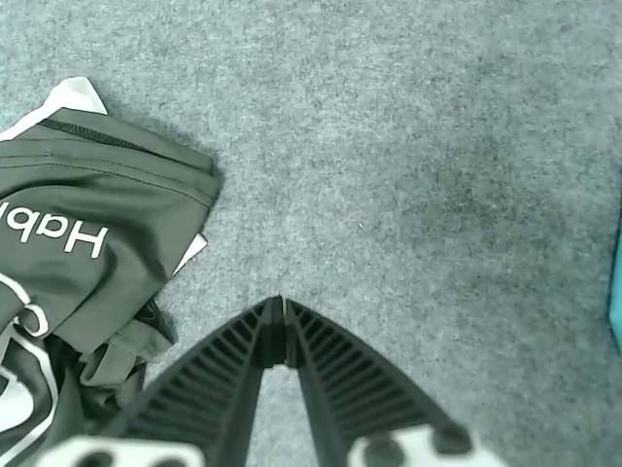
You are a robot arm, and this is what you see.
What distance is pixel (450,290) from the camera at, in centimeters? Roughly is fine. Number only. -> 25
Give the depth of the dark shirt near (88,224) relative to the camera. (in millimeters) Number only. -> 244
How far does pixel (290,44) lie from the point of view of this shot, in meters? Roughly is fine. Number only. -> 0.28
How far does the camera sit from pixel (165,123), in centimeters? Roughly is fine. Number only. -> 29
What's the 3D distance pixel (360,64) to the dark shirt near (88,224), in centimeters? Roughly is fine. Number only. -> 19
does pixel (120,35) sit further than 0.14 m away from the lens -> yes
